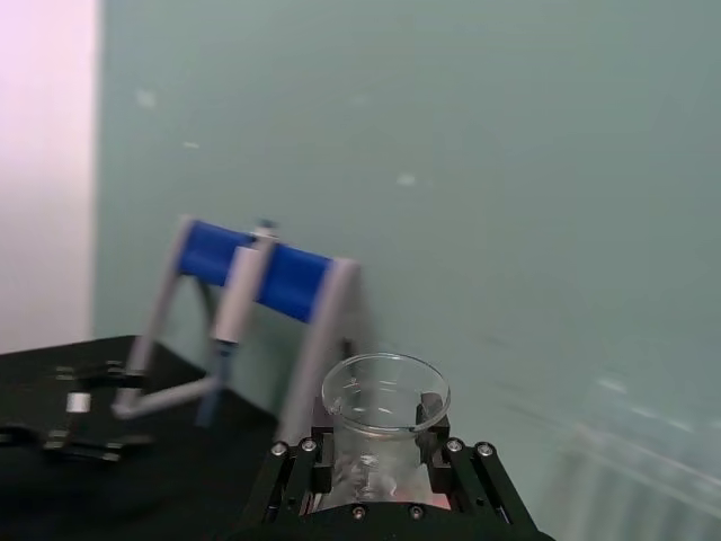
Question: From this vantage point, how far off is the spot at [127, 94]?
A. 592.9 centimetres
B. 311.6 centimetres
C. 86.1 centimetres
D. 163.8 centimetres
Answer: C.

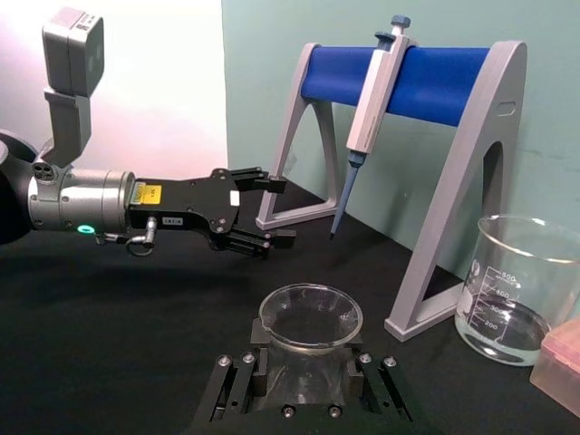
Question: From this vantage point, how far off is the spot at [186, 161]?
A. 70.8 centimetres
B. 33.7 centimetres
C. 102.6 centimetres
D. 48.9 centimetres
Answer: C.

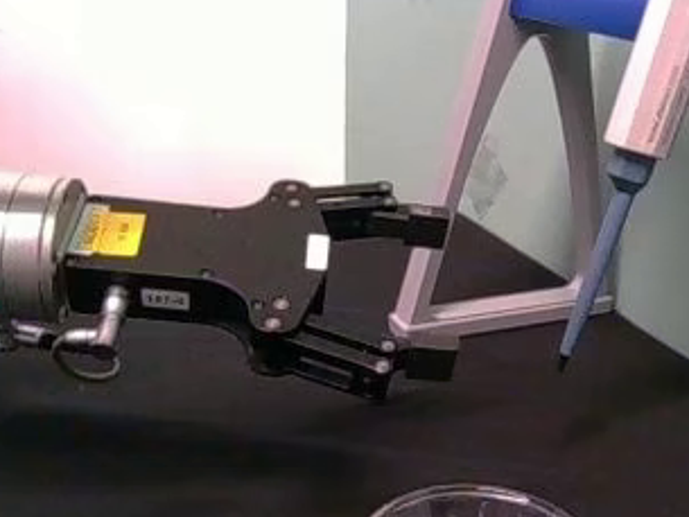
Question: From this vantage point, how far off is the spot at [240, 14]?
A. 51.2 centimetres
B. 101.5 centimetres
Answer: B.

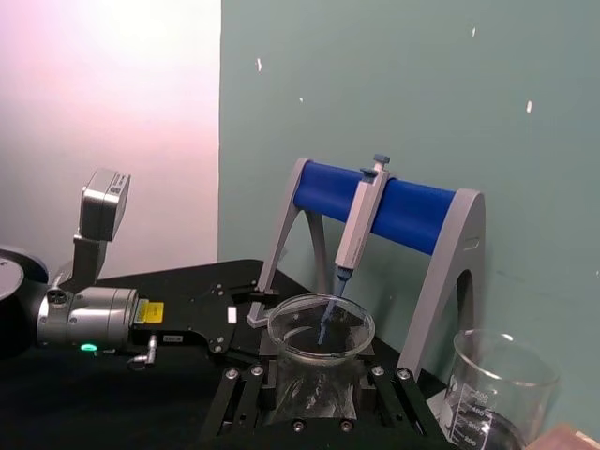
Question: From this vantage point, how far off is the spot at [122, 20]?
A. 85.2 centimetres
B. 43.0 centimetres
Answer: A.

